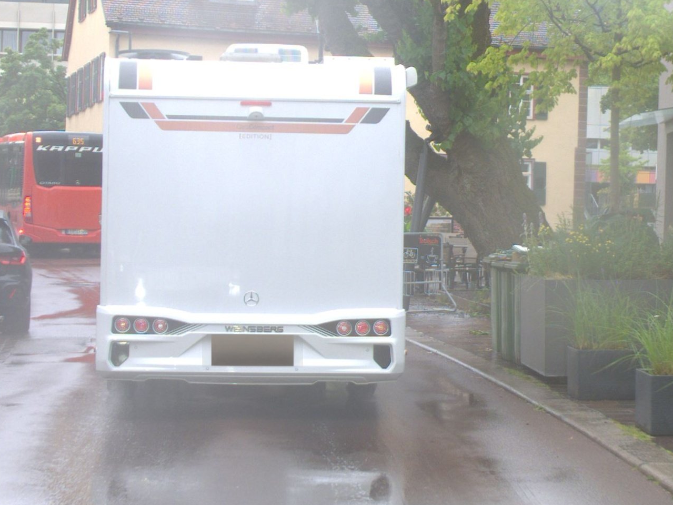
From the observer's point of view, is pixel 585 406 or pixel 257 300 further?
pixel 585 406

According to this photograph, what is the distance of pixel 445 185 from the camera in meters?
26.0

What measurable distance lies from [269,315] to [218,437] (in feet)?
3.03

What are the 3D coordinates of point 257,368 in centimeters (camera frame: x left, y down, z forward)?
(56, 81, 1274)

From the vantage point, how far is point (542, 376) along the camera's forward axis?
16.1m

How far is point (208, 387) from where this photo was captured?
12780 millimetres

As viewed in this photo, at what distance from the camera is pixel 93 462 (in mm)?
12576

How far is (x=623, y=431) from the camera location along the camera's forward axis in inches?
481

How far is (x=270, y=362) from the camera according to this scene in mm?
12752

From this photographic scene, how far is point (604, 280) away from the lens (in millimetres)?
15530

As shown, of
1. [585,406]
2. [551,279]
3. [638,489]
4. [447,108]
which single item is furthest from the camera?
[447,108]

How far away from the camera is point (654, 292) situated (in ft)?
50.6

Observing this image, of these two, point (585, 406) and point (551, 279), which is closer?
point (585, 406)

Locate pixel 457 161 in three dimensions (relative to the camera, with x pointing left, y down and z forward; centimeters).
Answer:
(-174, -130, 2588)

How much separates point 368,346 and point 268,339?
0.71m

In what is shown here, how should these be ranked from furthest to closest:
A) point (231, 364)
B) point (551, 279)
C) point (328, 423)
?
point (551, 279) > point (328, 423) > point (231, 364)

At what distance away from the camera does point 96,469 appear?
10488mm

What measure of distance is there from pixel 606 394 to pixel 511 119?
12.0 metres

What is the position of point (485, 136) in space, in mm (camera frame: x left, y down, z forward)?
(-2090, -1612, 25165)

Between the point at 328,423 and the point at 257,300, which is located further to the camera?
the point at 328,423

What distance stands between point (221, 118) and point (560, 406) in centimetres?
355

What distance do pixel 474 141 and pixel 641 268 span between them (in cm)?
970

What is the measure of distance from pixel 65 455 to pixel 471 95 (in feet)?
46.9
